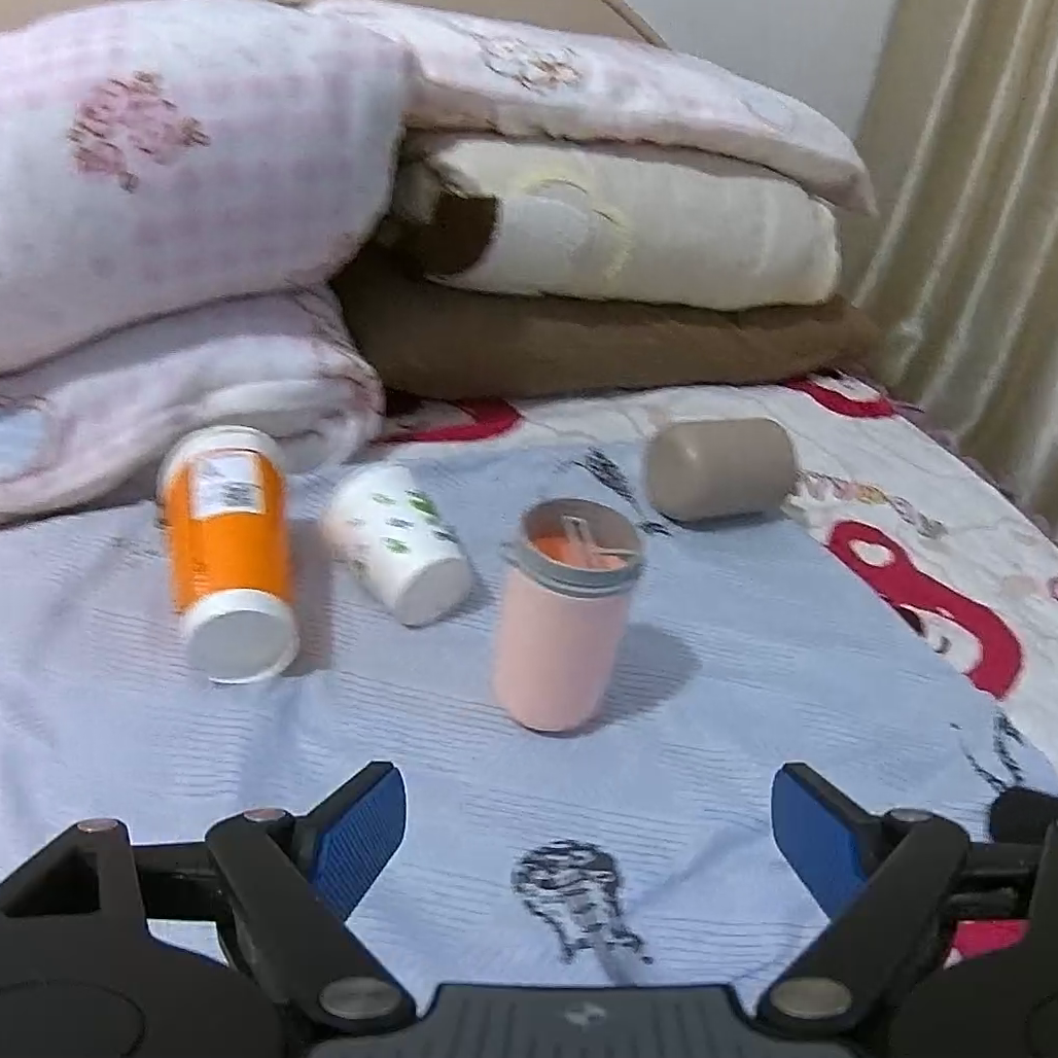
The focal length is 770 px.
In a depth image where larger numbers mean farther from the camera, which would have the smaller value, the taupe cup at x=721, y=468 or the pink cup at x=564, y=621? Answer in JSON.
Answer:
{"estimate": "the pink cup"}
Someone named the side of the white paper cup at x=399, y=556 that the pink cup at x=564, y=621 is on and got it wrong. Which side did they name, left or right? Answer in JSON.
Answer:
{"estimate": "left"}
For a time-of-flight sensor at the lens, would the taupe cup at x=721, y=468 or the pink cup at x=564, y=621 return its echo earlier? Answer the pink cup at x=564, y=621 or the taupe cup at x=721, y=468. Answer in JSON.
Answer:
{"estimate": "the pink cup"}
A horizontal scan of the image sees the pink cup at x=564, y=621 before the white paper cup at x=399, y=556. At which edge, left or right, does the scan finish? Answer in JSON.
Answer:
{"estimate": "left"}
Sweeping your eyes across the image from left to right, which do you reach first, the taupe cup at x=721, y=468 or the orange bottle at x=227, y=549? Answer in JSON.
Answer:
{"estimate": "the orange bottle"}
